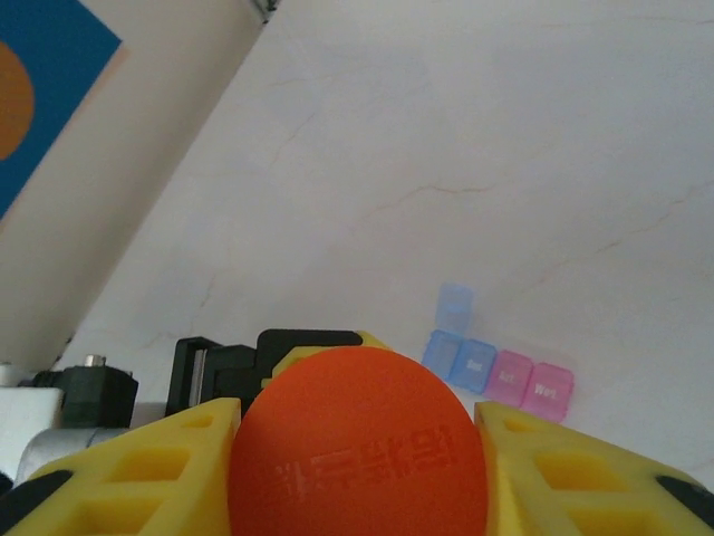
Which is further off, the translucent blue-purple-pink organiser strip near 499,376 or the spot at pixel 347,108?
The spot at pixel 347,108.
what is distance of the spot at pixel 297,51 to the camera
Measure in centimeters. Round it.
65 cm.
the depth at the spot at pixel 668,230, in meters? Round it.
0.35 m.
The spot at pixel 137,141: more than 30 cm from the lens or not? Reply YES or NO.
YES.
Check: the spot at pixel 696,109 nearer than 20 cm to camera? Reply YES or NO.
NO.
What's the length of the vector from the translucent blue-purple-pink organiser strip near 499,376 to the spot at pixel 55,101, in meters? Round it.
0.65 m.
